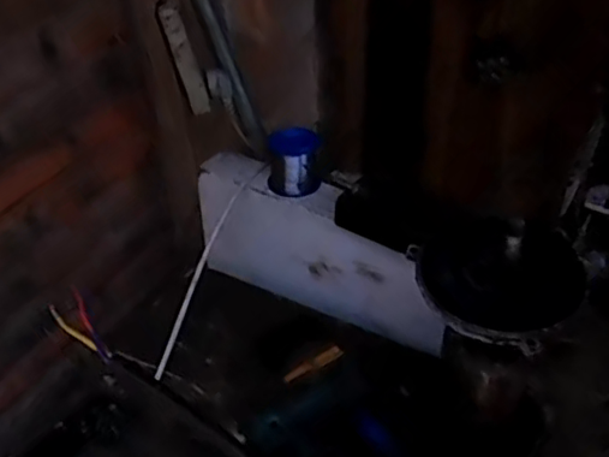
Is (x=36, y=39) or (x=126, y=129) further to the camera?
(x=126, y=129)

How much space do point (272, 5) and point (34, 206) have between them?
40.9cm

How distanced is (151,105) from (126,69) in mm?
78

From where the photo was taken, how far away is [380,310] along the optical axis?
856 millimetres

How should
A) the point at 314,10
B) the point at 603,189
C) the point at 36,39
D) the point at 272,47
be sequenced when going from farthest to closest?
1. the point at 603,189
2. the point at 314,10
3. the point at 272,47
4. the point at 36,39

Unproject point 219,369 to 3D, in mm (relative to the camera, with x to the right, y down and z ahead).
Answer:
(-97, 160, 792)

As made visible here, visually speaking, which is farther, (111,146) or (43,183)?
(111,146)

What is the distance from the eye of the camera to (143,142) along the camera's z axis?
1038mm

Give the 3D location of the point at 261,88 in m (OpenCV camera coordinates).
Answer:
(-0.059, -0.190, 0.952)

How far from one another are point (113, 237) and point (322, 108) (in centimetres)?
38.0

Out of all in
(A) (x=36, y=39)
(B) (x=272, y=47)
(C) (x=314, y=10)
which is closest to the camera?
(A) (x=36, y=39)

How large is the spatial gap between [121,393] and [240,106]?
1.239 feet

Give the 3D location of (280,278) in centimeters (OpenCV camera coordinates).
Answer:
(-3.2, 6.6, 92.5)

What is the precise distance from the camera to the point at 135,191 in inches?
41.56

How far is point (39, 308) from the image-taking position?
934 mm

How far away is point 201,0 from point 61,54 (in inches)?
7.32

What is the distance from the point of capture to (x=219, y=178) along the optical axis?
2.919ft

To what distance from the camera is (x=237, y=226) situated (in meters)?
0.924

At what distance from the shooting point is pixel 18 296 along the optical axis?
2.963ft

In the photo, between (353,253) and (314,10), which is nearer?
(353,253)

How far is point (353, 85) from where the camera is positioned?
1086 millimetres

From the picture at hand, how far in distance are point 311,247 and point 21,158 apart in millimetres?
371

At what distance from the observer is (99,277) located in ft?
3.396
